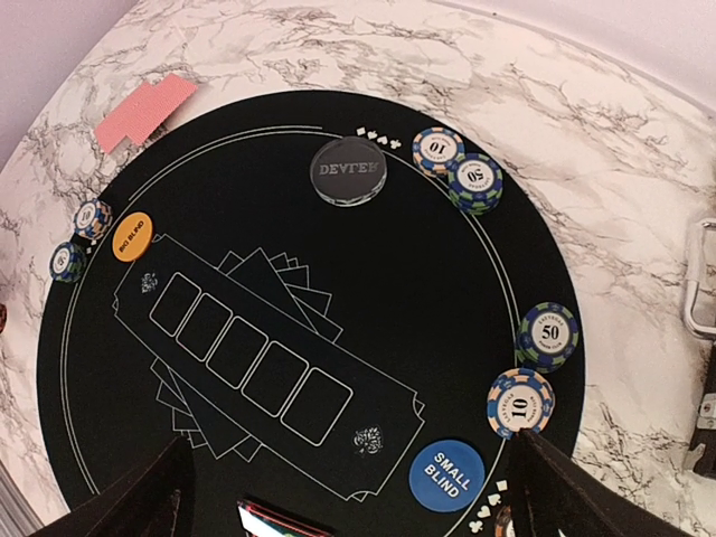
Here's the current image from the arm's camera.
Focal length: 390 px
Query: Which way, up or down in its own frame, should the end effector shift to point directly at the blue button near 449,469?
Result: Down.
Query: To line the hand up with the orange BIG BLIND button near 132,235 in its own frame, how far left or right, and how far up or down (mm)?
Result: Left 199 mm; down 26 mm.
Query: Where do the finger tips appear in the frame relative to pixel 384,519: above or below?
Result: Above.
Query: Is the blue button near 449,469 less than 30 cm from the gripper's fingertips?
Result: Yes.
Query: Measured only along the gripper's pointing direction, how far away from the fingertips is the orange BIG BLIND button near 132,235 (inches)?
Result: 9.4 in.
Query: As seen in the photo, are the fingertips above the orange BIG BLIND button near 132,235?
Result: No.
